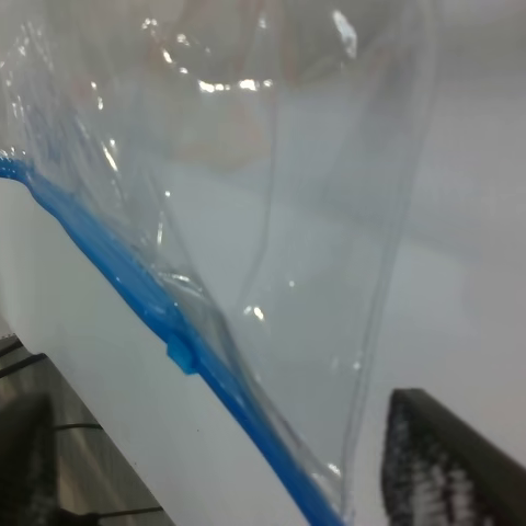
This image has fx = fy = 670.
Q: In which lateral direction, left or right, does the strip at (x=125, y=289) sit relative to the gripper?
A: Left
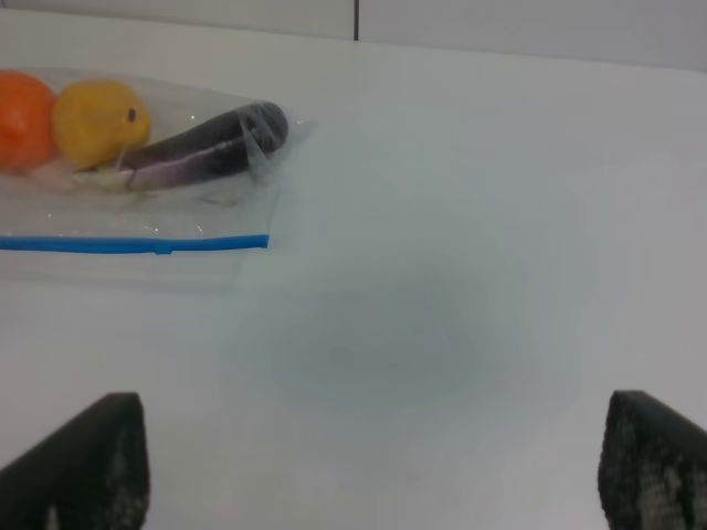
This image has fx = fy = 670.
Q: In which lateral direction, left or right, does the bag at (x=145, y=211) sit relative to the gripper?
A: Left
